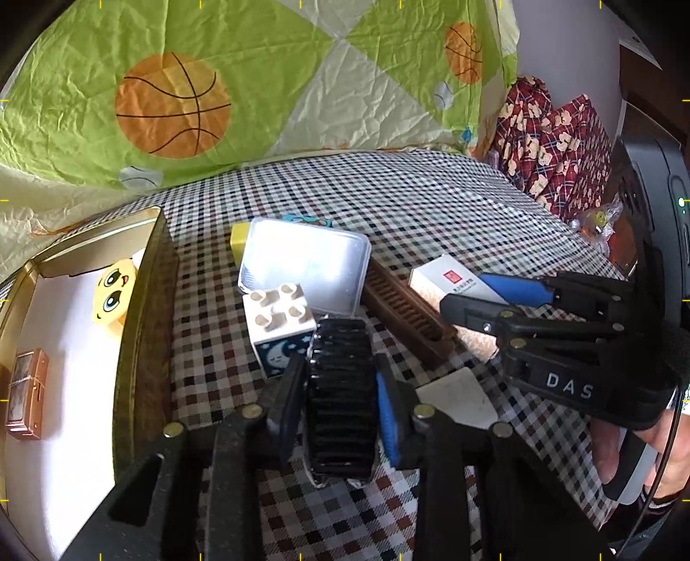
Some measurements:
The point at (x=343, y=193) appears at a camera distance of 0.306 metres.
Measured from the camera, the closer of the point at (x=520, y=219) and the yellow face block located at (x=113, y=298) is the yellow face block located at (x=113, y=298).
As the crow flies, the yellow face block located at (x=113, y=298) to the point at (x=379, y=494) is 0.186 metres.
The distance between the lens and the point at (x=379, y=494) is 0.097 metres.
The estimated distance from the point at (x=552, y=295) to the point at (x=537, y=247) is 0.196 metres.
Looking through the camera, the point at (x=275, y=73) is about 0.253 metres away.
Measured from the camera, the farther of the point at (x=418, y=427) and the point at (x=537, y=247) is the point at (x=537, y=247).
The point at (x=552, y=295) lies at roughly 0.127 metres from the camera.
